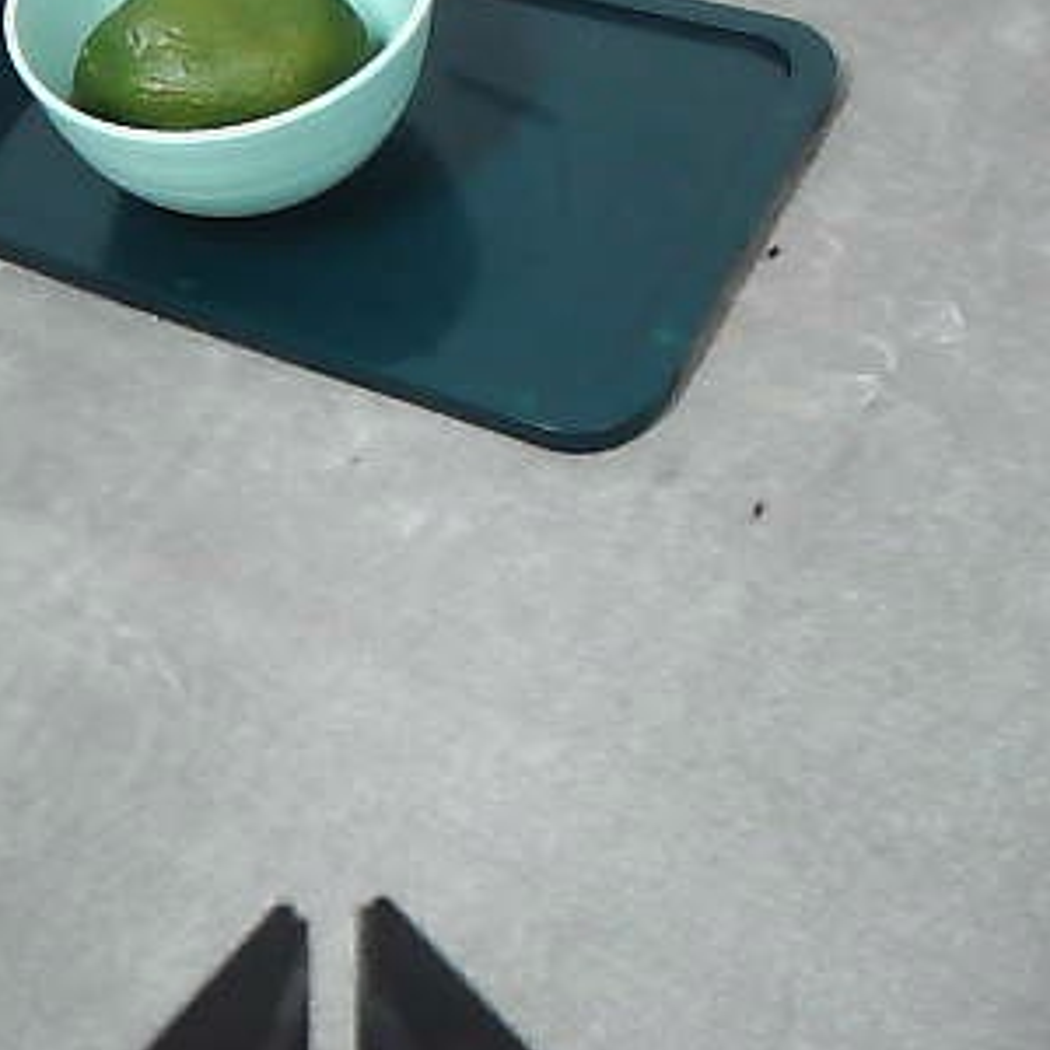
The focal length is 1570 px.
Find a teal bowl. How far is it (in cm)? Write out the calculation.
Location: (257, 169)
Endpoints: (5, 29), (425, 29)
Size in pixels = 425 − 5 = 420 px
Physical size ≈ 11.5 cm
Distance from the camera = focal length × physical size / size in pixels = 1570 × 11.5 / 420 = 43.0 cm
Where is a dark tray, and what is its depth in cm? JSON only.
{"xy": [579, 201], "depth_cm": 44.4}
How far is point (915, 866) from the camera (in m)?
0.336
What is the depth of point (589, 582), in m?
0.384
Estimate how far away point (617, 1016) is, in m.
0.328
